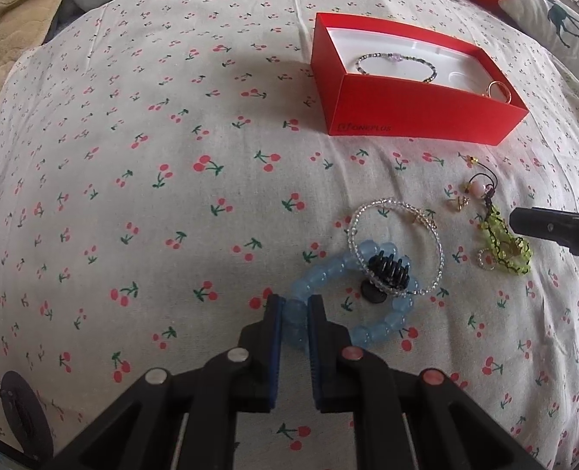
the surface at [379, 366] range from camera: 7 cm
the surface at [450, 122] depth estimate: 16 cm
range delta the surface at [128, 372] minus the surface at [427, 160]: -6 cm
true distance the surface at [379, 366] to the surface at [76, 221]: 19 cm
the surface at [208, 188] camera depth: 15 cm
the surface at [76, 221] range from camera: 14 cm
